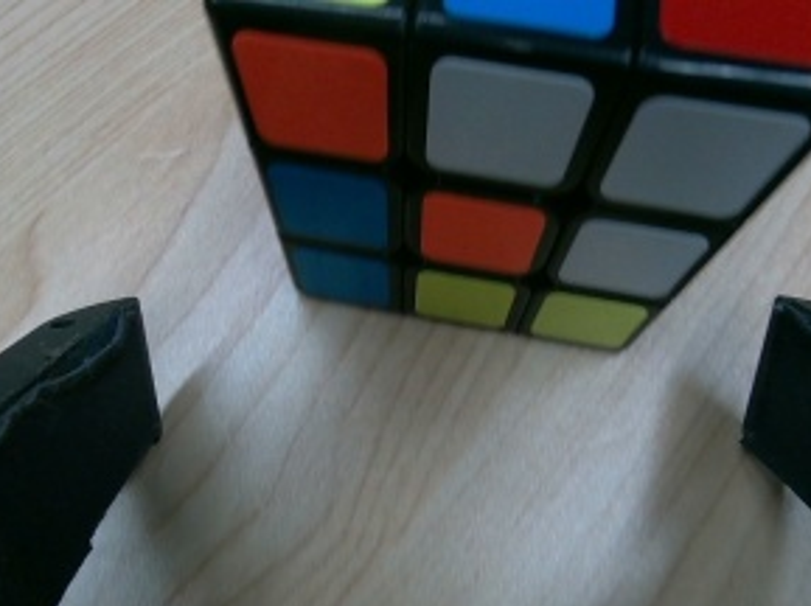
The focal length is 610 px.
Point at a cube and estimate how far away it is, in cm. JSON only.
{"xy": [528, 155], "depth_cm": 6.2}
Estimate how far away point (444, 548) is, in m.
0.090
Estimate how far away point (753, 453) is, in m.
0.094
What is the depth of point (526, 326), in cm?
9.8
